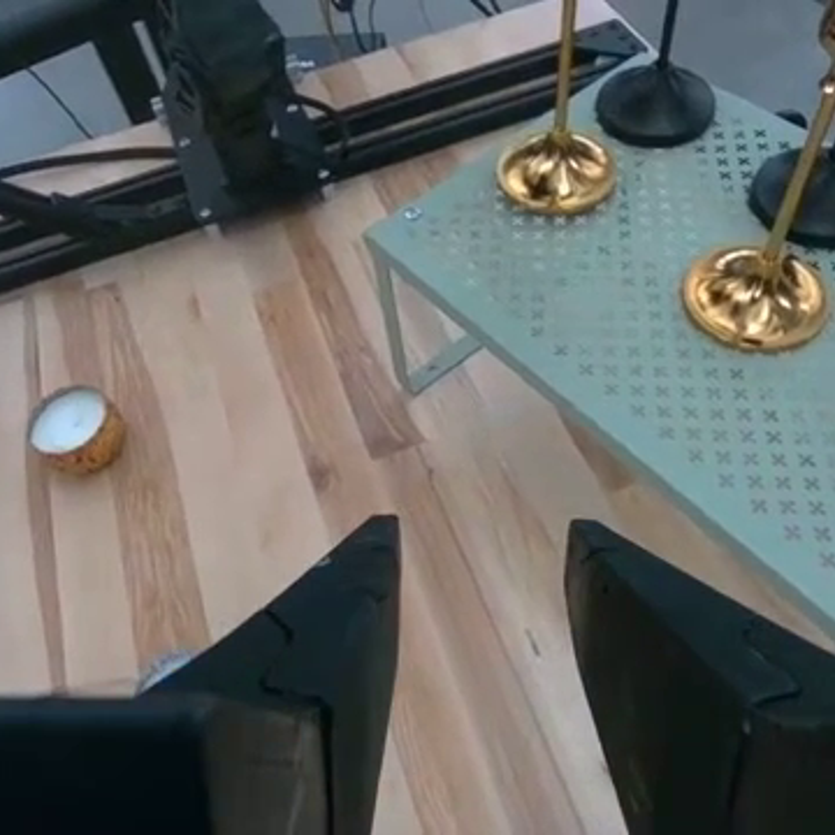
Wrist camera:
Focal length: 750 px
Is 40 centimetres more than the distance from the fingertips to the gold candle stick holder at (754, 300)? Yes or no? Yes
